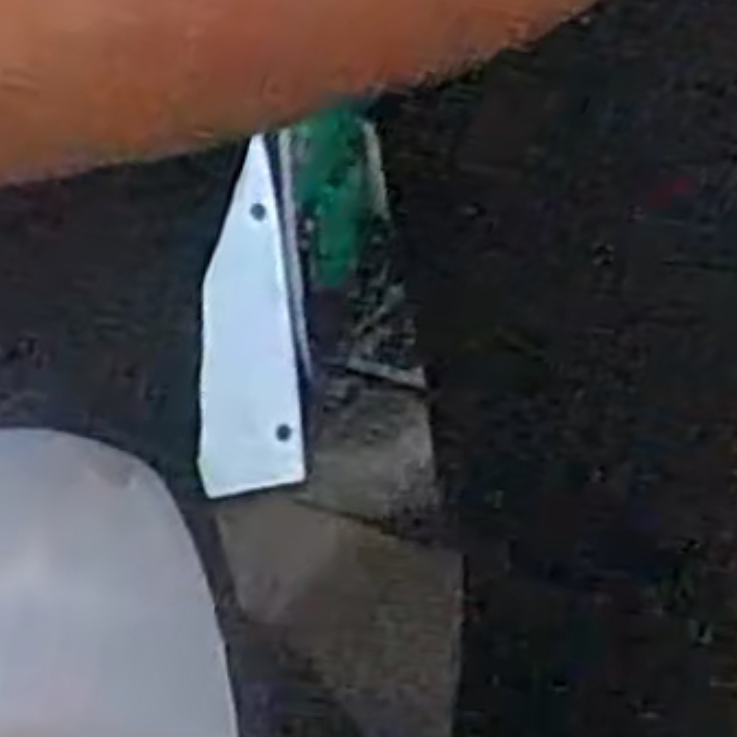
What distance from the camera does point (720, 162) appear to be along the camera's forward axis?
1379 millimetres

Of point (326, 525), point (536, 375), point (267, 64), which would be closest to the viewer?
point (267, 64)

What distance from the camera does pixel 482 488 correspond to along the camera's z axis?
1.305 meters

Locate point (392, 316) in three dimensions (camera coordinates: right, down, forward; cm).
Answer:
(2.5, -5.4, 147.1)

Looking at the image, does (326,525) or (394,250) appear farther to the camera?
(394,250)

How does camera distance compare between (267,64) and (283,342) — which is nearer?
(267,64)

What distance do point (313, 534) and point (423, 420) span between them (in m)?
0.161

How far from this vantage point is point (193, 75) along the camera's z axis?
246 millimetres

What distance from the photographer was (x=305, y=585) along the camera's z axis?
128.3 cm

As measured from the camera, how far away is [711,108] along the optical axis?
140.4 cm

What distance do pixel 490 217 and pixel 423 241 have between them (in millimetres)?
81

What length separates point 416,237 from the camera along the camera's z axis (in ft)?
5.075

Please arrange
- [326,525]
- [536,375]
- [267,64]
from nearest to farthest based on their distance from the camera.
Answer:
[267,64], [326,525], [536,375]

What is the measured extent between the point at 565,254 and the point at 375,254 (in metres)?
0.210

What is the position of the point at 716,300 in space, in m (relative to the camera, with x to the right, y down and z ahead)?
(0.333, -0.065, 1.349)

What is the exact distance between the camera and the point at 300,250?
1380 mm

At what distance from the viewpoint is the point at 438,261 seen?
1.508 metres

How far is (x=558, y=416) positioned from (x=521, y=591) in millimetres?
223

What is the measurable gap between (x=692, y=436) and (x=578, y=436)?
134 millimetres

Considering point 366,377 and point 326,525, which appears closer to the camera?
point 326,525

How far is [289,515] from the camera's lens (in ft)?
4.244

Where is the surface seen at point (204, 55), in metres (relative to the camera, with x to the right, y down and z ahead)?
(-0.028, -0.053, 0.245)

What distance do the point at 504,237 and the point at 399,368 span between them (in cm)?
19.1
